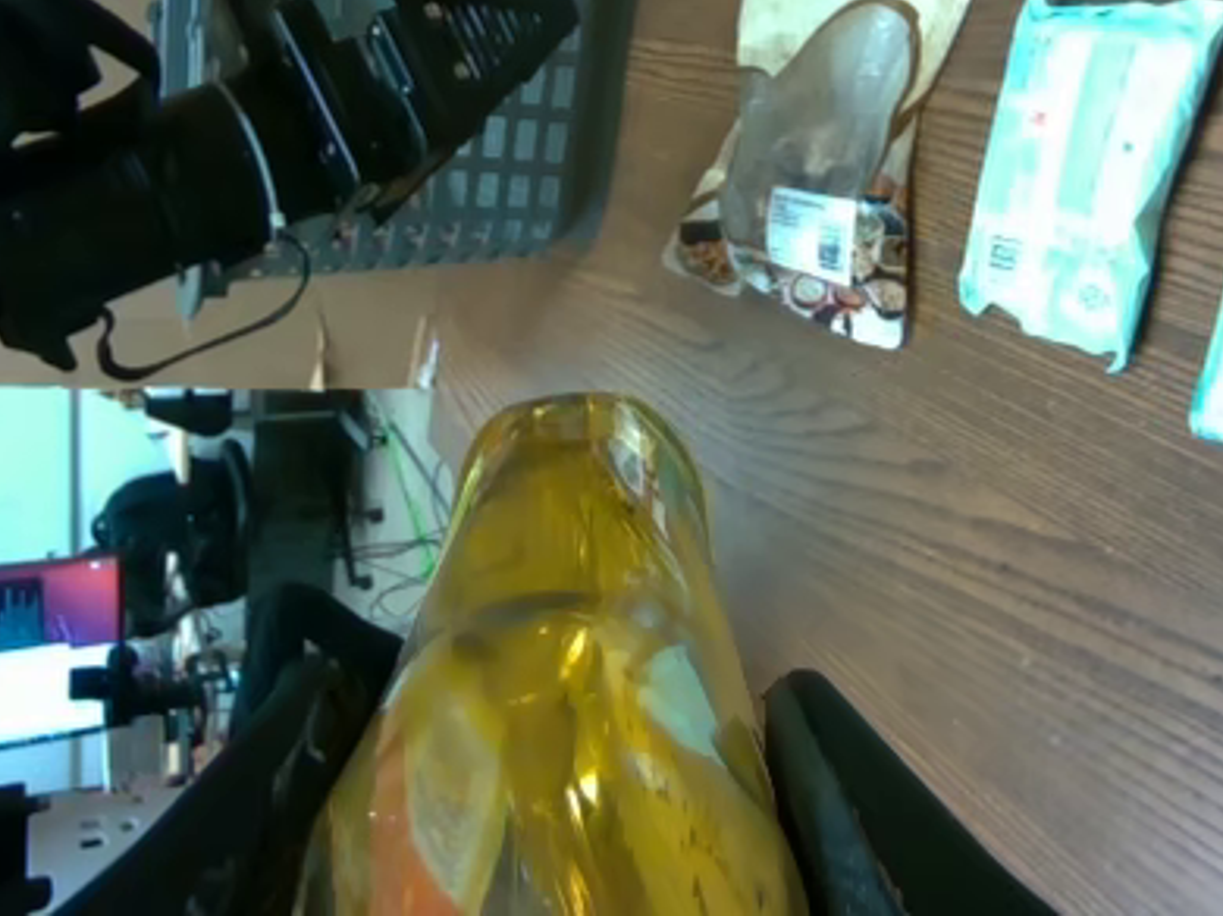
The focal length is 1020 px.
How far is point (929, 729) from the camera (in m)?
0.457
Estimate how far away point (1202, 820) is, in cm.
34.8
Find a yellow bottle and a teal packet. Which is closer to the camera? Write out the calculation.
Yellow bottle: pixel (556, 779), depth ≈ 8.3 cm
Teal packet: pixel (1108, 67), depth ≈ 35.2 cm
Compare the depths: 8.3 < 35.2
Answer: yellow bottle
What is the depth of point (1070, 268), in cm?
37.4
